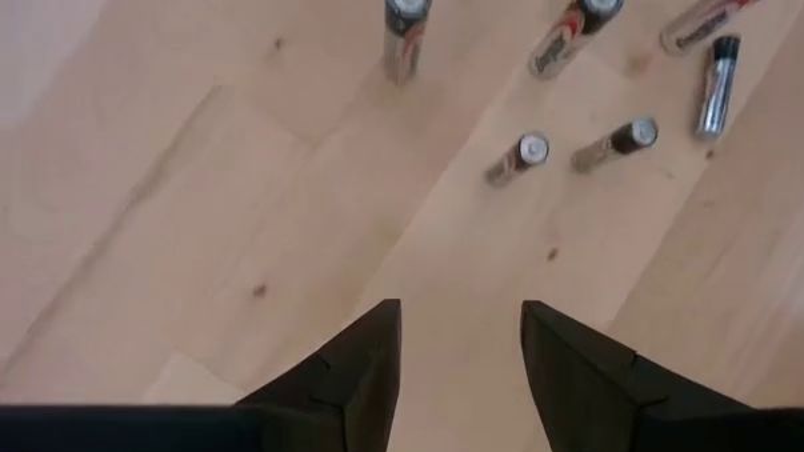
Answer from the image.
Operator: L/R offset to the dark battery located at (632, 138) from the tips, in metres? Format: JSON Count right as positive.
Robot: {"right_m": 0.055}
Operator: Which way, and how far, should the hand shift sideways to be centered on the silver battery located at (727, 44), in metres? Format: JSON Count right as positive.
Robot: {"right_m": 0.114}
Operator: Looking at this wrist-camera photo, should the end effector go up or down to be pointed right at the silver battery located at (727, 44)? Format: JSON
Robot: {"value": "up"}
Operator: How far forward along the approach axis does the silver battery located at (727, 44) sit relative to the gripper's fingertips, in metres? Format: JSON
Robot: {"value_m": 0.102}
Operator: For alignment with the dark battery located at (632, 138), how much vertical motion in the tool frame does the gripper need, in metres? Format: JSON Use signs: + is up.
Robot: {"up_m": 0.040}
